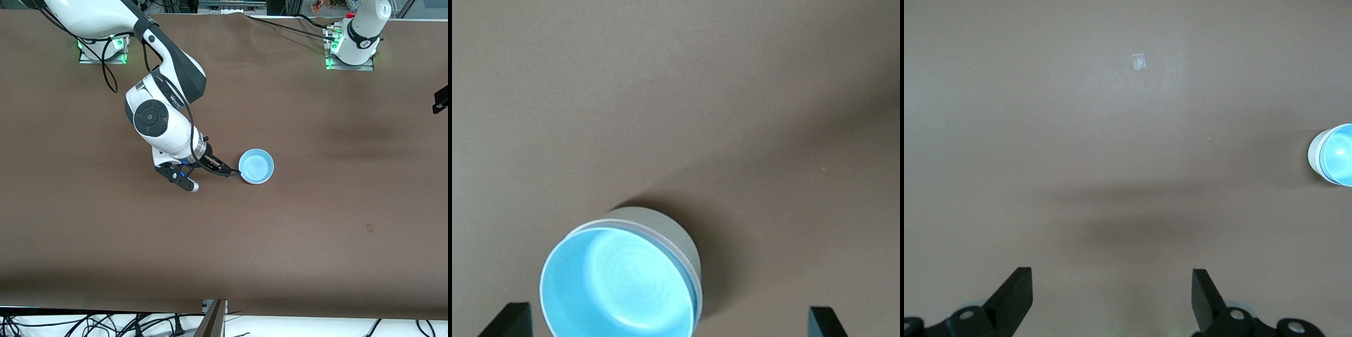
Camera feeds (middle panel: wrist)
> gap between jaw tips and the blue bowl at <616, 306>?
23.4 cm.
